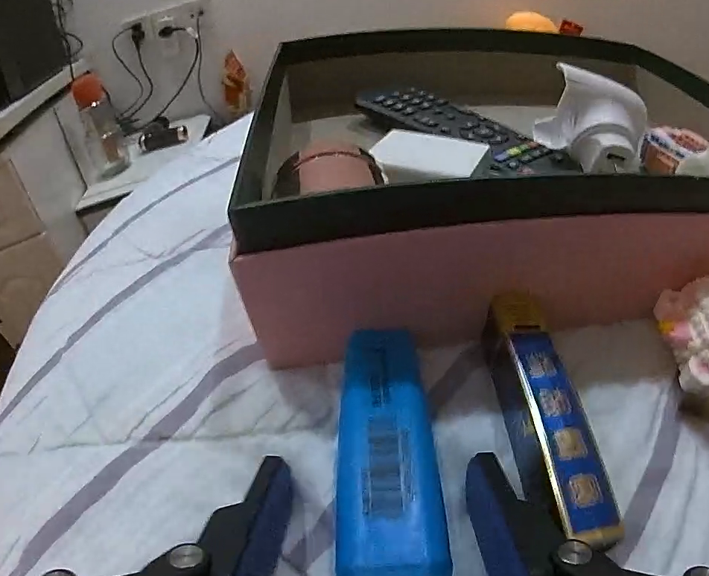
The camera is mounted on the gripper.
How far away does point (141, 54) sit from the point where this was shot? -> 103.1 cm
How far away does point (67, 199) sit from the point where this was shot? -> 87.5 cm
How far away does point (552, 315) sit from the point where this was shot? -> 13.9 cm
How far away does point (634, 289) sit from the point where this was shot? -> 13.4 cm
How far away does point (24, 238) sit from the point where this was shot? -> 76.0 cm
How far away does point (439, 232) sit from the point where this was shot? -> 11.7 cm
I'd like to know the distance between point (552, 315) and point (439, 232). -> 5.2 cm
